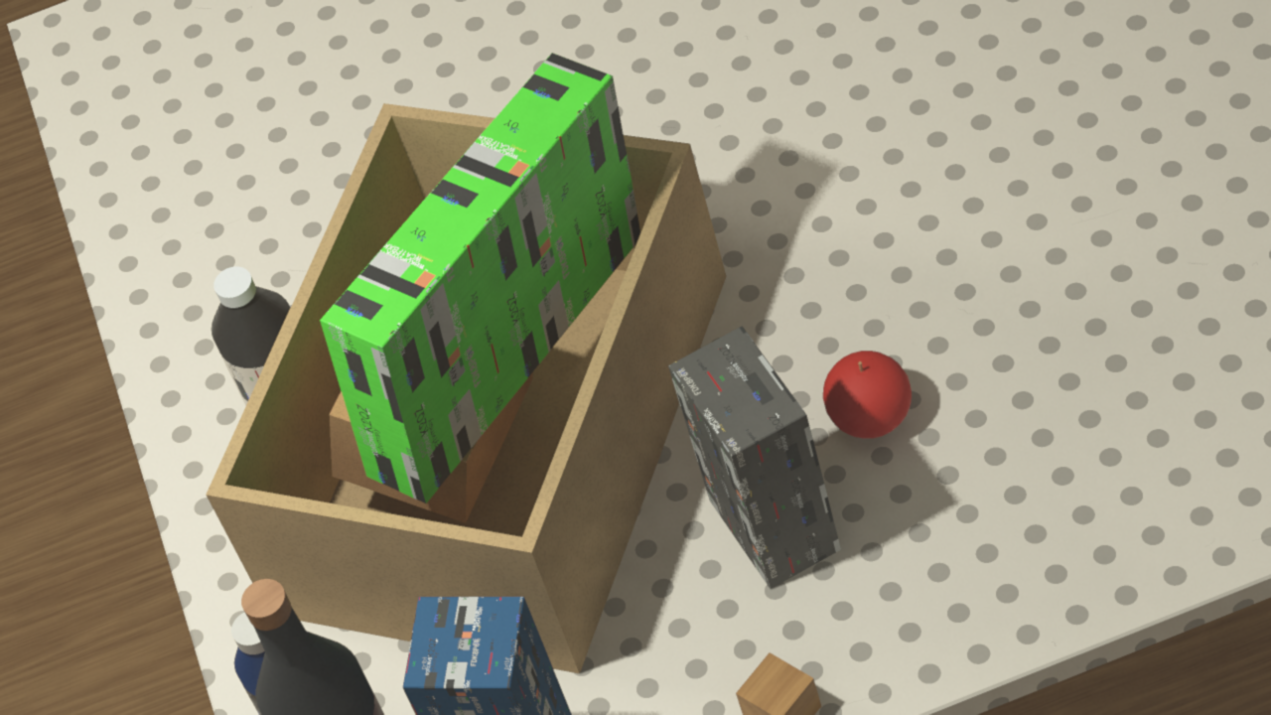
| sensor-to-box at pixel (756,456) distance | 2.34 metres |
| estimated depth of point (899,644) | 2.41 metres |
| distance from camera to point (836,640) | 2.43 metres |
| closer to camera (point (774,460) vs point (184,256)) | point (774,460) |
